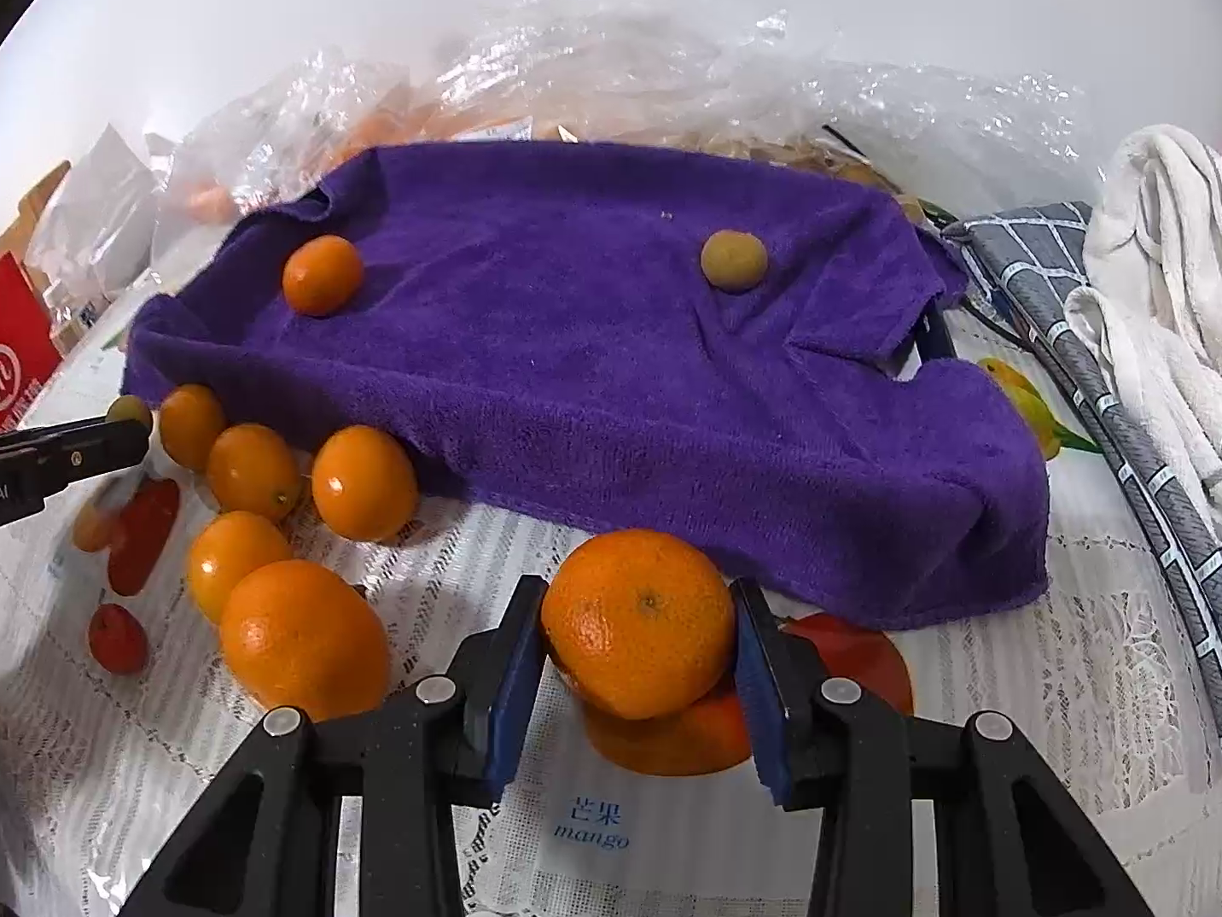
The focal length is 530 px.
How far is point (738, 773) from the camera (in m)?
0.104
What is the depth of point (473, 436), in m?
0.131
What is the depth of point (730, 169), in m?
0.245
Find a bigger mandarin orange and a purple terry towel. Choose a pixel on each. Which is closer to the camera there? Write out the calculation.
Bigger mandarin orange: pixel (638, 622), depth ≈ 9.5 cm
Purple terry towel: pixel (534, 329), depth ≈ 19.5 cm
Compare the depths: 9.5 < 19.5
Answer: bigger mandarin orange
